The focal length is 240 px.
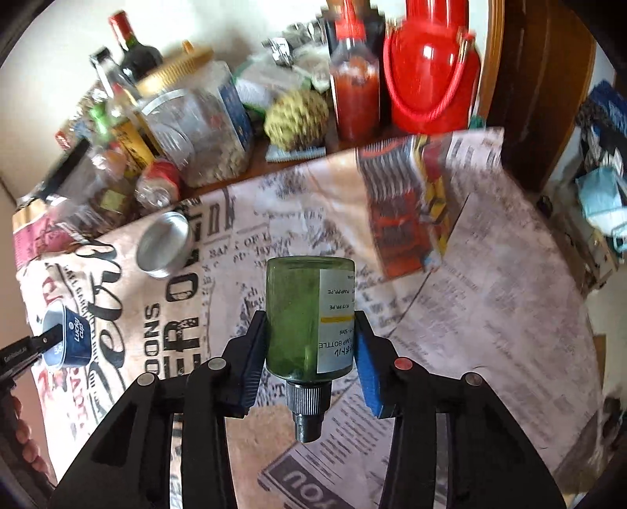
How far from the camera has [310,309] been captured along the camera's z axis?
94 millimetres

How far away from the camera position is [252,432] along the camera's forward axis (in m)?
0.143

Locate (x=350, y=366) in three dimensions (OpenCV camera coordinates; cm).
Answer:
(2.0, 4.8, 10.0)

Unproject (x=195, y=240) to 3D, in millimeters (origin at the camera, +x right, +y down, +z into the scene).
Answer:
(-119, -20, 241)

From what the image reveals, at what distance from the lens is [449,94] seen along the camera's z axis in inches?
6.74

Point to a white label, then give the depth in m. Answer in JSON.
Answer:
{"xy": [336, 336], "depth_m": 0.095}

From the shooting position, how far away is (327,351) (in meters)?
0.093

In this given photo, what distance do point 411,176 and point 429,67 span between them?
0.120 metres

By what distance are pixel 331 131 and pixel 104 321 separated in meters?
0.380

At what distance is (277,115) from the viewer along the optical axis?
23.9 cm

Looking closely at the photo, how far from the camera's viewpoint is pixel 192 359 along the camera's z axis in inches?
7.03

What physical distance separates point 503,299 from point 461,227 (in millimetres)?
78

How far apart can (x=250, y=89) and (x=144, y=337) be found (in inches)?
13.48

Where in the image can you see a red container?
(431, 67)

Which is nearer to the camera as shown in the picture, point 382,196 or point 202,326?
point 202,326

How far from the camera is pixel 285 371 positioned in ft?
0.307

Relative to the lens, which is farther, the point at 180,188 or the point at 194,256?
the point at 180,188

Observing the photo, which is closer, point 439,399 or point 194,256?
point 439,399

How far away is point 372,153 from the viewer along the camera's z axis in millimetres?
246
